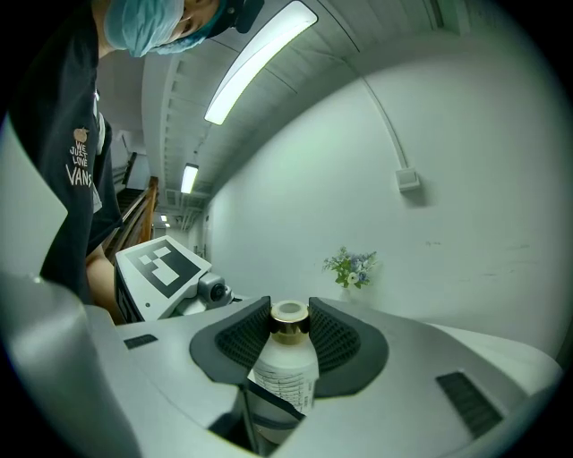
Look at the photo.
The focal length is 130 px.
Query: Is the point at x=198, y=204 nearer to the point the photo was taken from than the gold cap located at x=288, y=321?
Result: No
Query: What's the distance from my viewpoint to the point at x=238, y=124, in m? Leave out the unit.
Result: 1.52
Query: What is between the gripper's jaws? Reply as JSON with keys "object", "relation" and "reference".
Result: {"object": "white bottle", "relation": "between", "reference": "gripper jaws"}
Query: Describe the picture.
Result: A fisheye view shows a gripper's dark jaws around a white bottle, with a masked person in a black shirt on the left and flowers in front of a pale wall.
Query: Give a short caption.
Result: Gripper holding a white bottle
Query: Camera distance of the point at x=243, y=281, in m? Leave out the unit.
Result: 1.49
